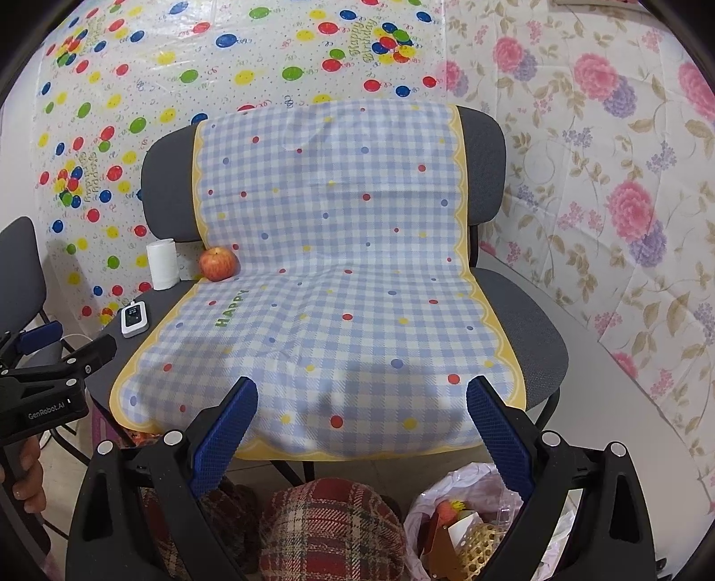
The distance between the lens and the spot at column 429, row 149 is 48.5cm.
In the real scene, the spot at column 260, row 302 and the spot at column 388, row 350 are separated by 23.1cm, point to point.
The spot at column 346, row 181 appears at a camera distance of 50.4cm.
Measured in 3D, the distance from the spot at column 346, row 181 to the spot at column 331, row 215 is 7.5cm.
Of the spot at column 388, row 350 and the spot at column 331, row 215, the one farther from the camera is the spot at column 331, row 215.
